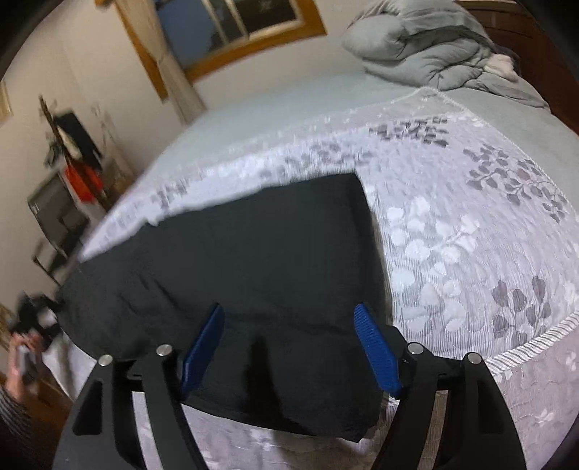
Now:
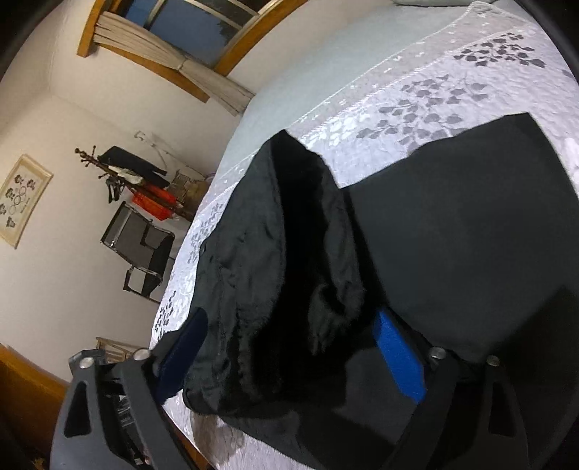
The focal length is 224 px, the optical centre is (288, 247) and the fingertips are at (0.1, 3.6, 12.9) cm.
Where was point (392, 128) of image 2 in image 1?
[284, 175]
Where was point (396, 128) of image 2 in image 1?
[287, 175]
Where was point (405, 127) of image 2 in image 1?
[293, 176]
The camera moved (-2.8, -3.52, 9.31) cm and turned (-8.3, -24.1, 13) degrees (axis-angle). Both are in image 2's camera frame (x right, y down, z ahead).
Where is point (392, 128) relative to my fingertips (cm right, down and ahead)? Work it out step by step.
In image 1: (284, 175)
Lens distortion: too large to triangulate
Depth ≈ 24.2 cm
Right of the camera ≈ 13.8 cm
Down from the camera ≈ -15.8 cm
From the fingertips = (right, down, depth) - fingertips = (13.8, -15.8, 24.2) - (0.1, 3.6, 12.9) = (13.7, -19.4, 11.3) cm
Is that point where the fingertips would close? no
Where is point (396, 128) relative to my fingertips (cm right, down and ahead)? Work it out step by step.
In image 1: (287, 175)
Lens distortion: too large to triangulate
Depth ≈ 23.6 cm
Right of the camera ≈ 14.1 cm
Down from the camera ≈ -15.6 cm
From the fingertips = (right, down, depth) - fingertips = (14.1, -15.6, 23.6) - (0.1, 3.6, 12.9) = (14.0, -19.2, 10.7) cm
Is that point where the fingertips would close? no
